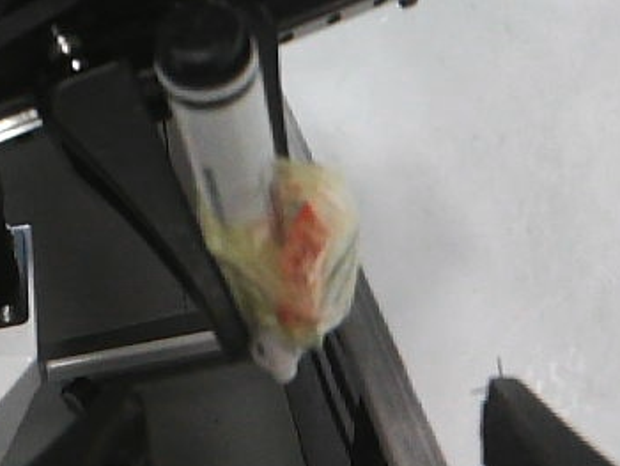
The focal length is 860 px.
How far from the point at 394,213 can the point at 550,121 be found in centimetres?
7.9

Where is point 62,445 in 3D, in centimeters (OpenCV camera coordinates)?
(-2.6, 2.2, 9.3)

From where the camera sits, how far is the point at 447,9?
0.41m

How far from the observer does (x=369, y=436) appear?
0.33 meters

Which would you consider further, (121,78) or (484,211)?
(484,211)

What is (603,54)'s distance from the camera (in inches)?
13.00

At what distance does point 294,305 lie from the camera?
0.17 meters

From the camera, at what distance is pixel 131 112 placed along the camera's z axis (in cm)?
20.1

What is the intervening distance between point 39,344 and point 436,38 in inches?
11.29

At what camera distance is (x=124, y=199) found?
194 mm

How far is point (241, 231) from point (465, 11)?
265 mm

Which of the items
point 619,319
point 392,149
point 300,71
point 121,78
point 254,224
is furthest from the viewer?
point 300,71

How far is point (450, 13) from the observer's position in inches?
16.02

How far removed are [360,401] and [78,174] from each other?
0.549 ft

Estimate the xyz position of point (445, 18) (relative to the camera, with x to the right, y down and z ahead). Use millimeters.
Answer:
(64, -102, 408)

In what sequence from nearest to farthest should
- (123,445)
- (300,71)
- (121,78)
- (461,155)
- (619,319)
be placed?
(123,445) < (121,78) < (619,319) < (461,155) < (300,71)

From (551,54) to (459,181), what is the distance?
0.208ft

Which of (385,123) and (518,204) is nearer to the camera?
(518,204)

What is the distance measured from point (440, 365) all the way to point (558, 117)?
0.348ft

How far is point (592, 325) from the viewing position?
0.29 metres

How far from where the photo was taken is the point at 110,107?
20.1cm

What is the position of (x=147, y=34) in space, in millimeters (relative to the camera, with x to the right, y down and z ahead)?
(-41, -51, 222)
